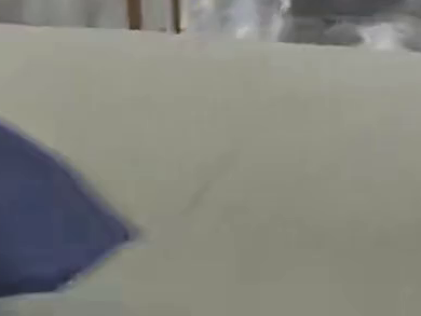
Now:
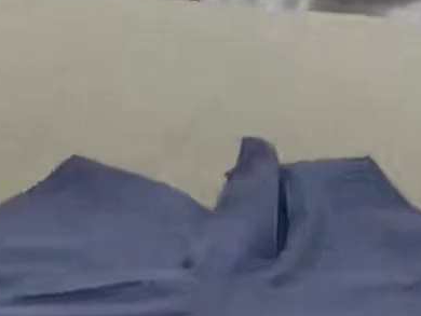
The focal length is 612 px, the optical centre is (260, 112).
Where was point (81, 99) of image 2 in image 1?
[91, 148]
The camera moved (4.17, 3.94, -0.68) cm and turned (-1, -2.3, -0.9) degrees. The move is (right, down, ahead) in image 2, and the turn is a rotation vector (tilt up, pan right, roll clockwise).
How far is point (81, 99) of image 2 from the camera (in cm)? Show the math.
In image 1: (91, 148)
Lens distortion: too large to triangulate
Depth by eye ≈ 66.9 cm
